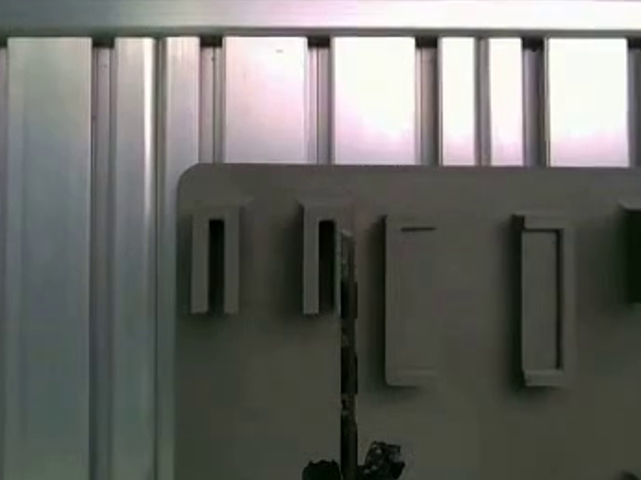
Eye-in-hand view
Find the distance between the grey tray at pixel column 260, row 449 and the camera.
(1) 64 mm
(2) 32 mm
(3) 264 mm
(4) 130 mm

3

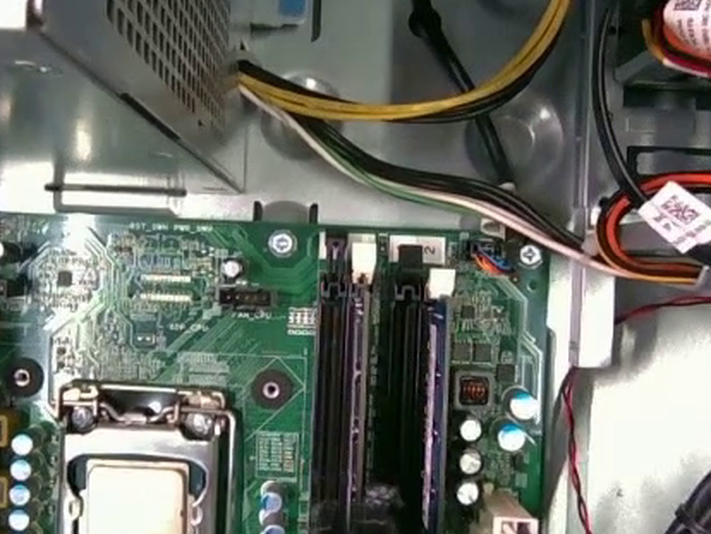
Find the distance between point column 71, row 23 and the camera.
(1) 109 mm
(2) 67 mm

2

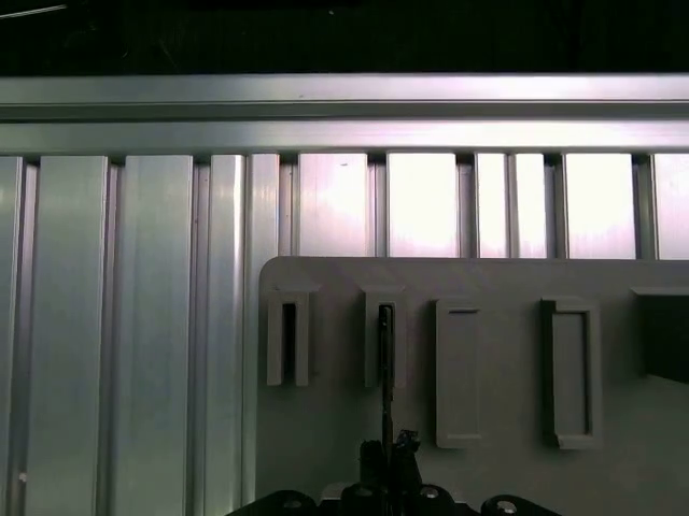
Find the distance between the holder tray at pixel column 506, row 282 and the camera.
(1) 180 mm
(2) 97 mm

1

